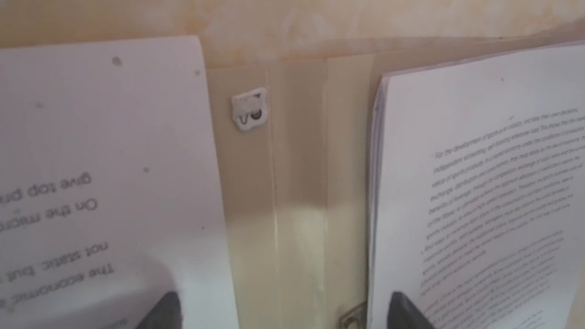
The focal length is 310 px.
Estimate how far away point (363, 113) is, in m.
0.119
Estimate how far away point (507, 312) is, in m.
0.208
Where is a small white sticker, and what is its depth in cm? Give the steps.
Pixel: (248, 108)
Opposite edges: (232, 116), (267, 105)
Size in pixels = √((267 - 232)² + (116 - 105)²) = 37 px
Physical size ≈ 1.2 cm
Depth = focal length · physical size / size in pixels = 310 · 1.2 / 37 = 10.1 cm
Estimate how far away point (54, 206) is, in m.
0.080
